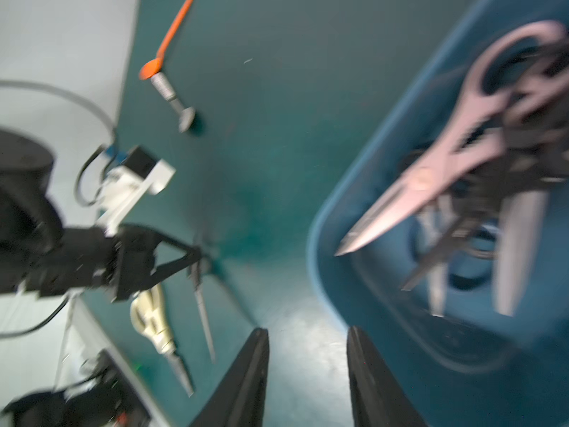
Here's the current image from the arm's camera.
Depth reading at the spot at [379, 219], in m? Tell me briefly.
The spot at [379, 219] sits about 0.20 m away.
Compute the depth of the spot at [33, 274] in camera coordinates. (in m) Tell me briefly.
0.21 m from the camera.
How much further from the lens than the spot at [377, 100] is the spot at [170, 146], in m? Tell me briefly.
It's 0.21 m deeper.
quick check: the spot at [387, 201] or the spot at [139, 19] closer to cam? Tell me briefly.
I'd say the spot at [387, 201].
Camera-to-spot at [449, 223] range, in m? Tell me briefly.
That's 0.17 m.
Roughly how far is the spot at [379, 219] from the spot at [377, 100] in the actual scene, in m? Tell me briefly.
About 0.12 m, straight-line.
